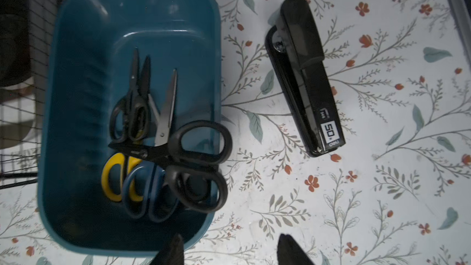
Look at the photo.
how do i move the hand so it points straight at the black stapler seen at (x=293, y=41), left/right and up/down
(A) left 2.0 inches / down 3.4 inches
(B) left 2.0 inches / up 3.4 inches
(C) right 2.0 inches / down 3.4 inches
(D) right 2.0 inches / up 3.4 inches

(D) right 2.0 inches / up 3.4 inches

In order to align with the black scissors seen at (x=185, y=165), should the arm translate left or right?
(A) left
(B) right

(A) left

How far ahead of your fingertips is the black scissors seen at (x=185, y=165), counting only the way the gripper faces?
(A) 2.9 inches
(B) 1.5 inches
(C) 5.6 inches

(A) 2.9 inches

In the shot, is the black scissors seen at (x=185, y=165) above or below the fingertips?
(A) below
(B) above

(B) above

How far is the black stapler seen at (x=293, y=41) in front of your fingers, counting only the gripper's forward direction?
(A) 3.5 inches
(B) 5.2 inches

(B) 5.2 inches

